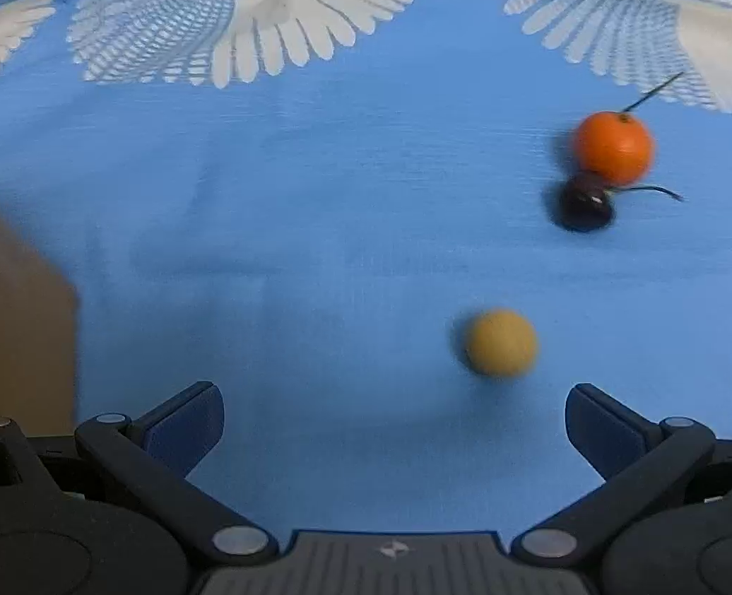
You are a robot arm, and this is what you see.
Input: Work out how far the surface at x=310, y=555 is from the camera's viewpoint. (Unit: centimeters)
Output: 6.0
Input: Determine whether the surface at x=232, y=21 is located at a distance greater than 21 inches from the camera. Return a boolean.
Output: false
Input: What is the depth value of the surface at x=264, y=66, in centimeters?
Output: 26.2
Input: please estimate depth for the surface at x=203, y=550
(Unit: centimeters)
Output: 6.0
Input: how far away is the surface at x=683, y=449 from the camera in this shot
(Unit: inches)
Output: 3.1
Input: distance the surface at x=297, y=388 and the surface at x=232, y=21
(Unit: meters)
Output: 0.223
